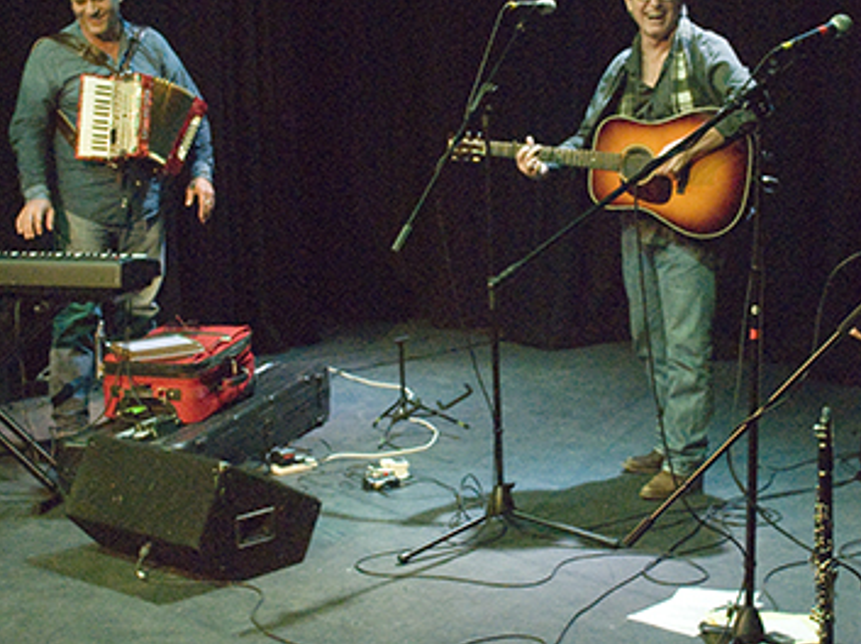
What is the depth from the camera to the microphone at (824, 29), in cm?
264.1
